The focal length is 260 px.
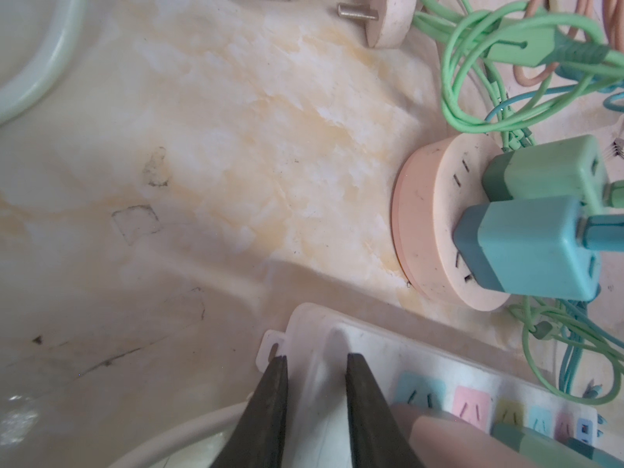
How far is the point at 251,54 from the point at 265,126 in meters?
0.03

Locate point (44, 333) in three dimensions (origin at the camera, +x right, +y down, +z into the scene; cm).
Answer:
(-8.2, 2.8, 8.2)

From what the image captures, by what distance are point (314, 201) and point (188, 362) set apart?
8.3 cm

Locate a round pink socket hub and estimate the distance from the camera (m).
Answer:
[435, 226], 0.133 m

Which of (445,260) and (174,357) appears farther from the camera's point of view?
(445,260)

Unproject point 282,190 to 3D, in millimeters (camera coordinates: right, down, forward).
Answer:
(-13, -20, 122)

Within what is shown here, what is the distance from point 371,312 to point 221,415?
8.4 cm

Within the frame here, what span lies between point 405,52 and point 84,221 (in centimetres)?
19.4

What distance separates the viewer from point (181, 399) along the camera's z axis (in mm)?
100

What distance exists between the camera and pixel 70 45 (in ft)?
0.28

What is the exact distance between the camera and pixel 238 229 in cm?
11.2

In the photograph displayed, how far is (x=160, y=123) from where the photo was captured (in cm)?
9.8

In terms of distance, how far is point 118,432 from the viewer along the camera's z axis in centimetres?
9.0

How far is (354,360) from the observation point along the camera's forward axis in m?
0.09

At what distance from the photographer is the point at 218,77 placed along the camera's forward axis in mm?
109

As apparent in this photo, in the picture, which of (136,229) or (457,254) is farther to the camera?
(457,254)

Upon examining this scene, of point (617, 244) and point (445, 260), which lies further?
point (445, 260)

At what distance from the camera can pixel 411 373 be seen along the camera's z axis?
0.12m
